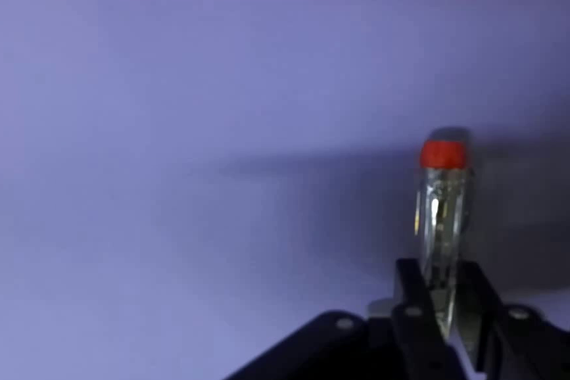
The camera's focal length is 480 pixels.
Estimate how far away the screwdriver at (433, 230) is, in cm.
17.4
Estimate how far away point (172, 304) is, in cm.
19.0
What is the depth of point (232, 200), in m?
0.18
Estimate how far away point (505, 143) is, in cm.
16.8
